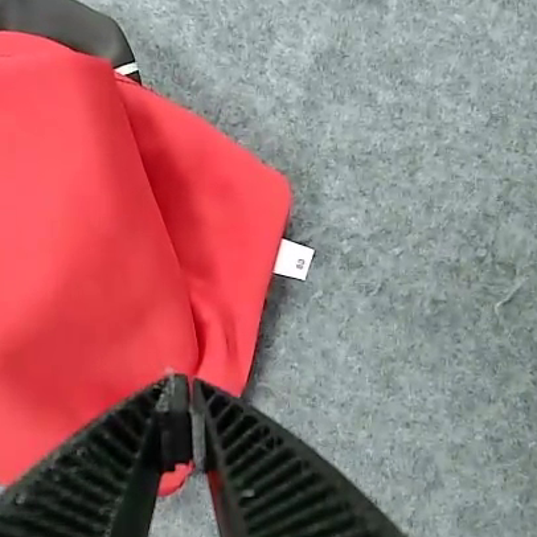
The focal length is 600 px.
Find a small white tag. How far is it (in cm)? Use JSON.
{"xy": [294, 261], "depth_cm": 26.0}
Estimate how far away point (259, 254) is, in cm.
25.4
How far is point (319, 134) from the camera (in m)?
0.29
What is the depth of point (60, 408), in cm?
21.9
